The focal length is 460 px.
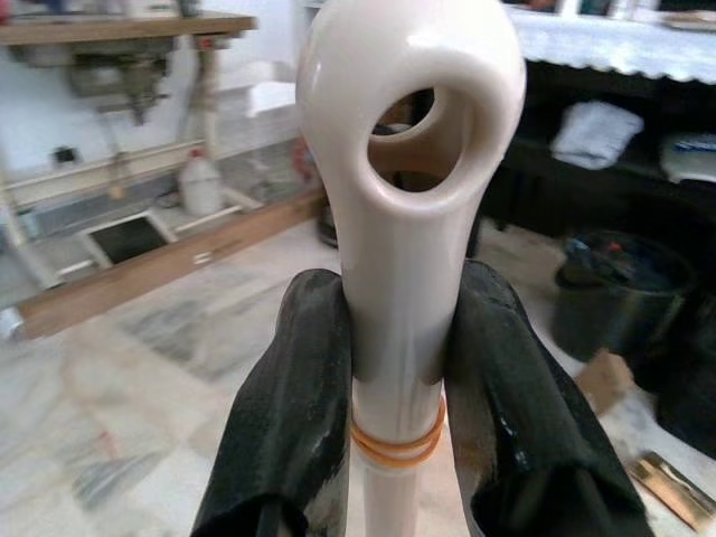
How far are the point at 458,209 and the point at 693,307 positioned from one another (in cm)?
122.3

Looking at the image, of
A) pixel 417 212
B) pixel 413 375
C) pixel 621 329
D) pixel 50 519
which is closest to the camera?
pixel 417 212

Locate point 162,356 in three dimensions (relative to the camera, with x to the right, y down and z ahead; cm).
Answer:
(-48.6, 21.9, 110.3)

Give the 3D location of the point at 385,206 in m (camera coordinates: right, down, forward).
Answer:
(0.003, -0.008, 0.063)

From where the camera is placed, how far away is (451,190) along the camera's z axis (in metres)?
0.065

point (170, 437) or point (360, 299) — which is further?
point (170, 437)

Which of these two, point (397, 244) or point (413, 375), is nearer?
point (397, 244)

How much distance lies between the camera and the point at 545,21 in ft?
3.700

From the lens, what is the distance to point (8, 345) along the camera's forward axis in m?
1.123

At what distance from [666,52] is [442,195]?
1.203 metres

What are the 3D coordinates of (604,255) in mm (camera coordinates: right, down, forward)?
(542, -22, 1029)

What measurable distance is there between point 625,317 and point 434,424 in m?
1.033

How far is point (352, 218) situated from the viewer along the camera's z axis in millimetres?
68

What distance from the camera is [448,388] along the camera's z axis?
90 mm

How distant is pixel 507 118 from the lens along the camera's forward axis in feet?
0.204

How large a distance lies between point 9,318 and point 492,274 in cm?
137.2

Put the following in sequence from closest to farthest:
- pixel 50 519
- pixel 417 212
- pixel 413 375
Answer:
pixel 417 212, pixel 413 375, pixel 50 519

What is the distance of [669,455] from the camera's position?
35.90 inches

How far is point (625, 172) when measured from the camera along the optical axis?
3.468ft

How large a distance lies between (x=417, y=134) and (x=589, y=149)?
3.794ft

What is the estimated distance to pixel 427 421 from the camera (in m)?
0.104

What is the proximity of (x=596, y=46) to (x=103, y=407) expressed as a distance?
1369 mm

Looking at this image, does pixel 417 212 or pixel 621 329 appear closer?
pixel 417 212
